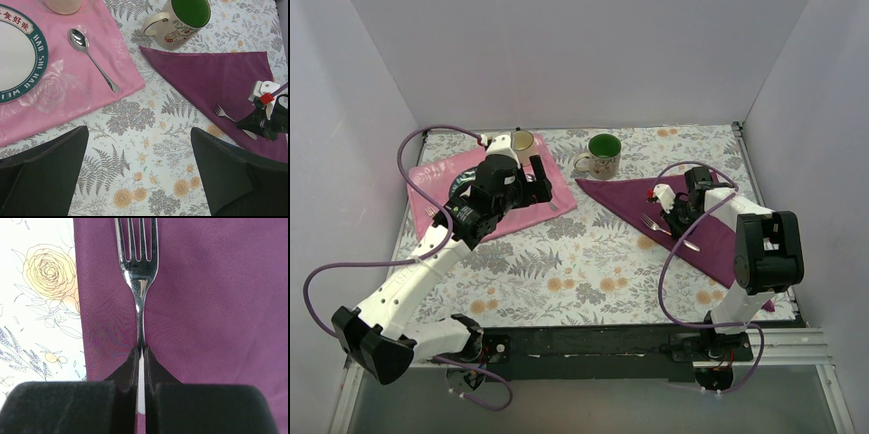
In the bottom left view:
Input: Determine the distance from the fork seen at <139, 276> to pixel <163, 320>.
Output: roughly 1.6 inches
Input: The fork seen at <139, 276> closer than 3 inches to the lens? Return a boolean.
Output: false
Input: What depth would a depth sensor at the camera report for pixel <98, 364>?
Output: roughly 6.2 inches
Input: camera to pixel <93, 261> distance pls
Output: roughly 4.6 inches
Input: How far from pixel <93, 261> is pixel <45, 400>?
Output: roughly 4.1 inches
